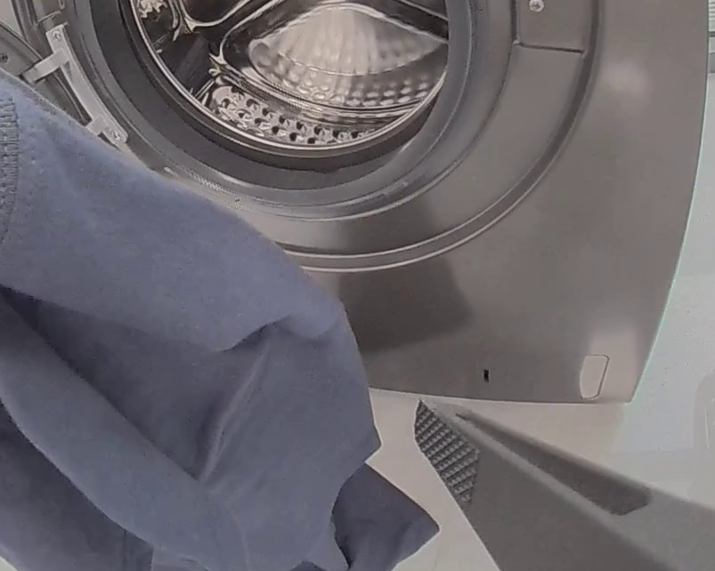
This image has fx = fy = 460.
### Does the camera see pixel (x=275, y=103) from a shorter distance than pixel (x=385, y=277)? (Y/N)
N

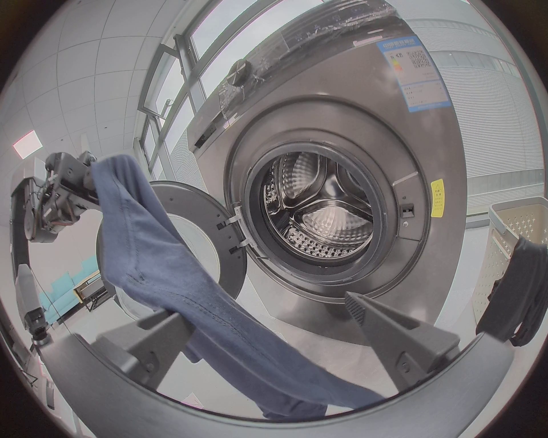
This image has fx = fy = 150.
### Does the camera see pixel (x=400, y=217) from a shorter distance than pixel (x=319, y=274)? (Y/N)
Y

